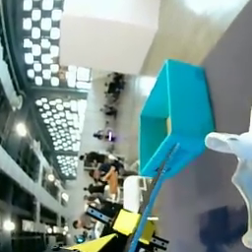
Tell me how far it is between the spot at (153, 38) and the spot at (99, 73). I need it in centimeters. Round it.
~285 centimeters

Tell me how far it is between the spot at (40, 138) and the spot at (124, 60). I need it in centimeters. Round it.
~456 centimeters

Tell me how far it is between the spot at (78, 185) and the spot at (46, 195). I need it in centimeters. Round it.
~164 centimeters

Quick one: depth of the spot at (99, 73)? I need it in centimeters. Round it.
I'd say 770 centimeters.

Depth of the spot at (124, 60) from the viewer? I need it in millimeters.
The camera is 6072 millimeters from the spot at (124, 60).

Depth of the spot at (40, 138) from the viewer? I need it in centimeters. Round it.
About 800 centimeters from the camera.

